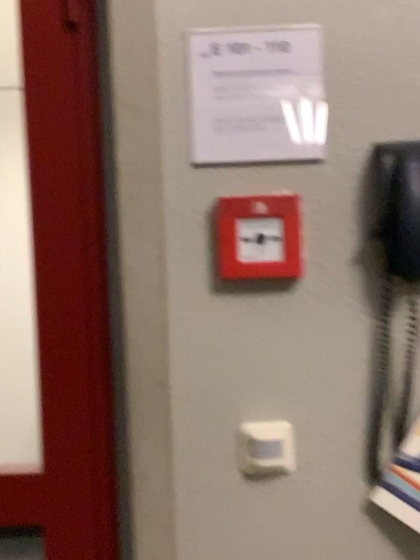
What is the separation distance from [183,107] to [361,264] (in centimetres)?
39

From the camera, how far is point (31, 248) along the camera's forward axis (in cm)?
150

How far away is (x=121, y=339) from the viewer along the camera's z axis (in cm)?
145

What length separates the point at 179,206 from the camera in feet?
4.73

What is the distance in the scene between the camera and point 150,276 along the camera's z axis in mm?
1446

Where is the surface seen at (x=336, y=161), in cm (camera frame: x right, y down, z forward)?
(21, -19, 144)

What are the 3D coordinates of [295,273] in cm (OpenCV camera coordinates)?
(14, -1, 144)

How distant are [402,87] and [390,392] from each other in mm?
498

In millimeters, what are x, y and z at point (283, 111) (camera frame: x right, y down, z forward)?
(118, -271, 1429)

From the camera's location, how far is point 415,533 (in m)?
1.48

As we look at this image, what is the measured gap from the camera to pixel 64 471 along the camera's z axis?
1542 mm

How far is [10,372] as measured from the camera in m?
4.32

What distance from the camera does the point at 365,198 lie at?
1415 millimetres

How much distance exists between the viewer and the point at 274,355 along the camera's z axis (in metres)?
1.46
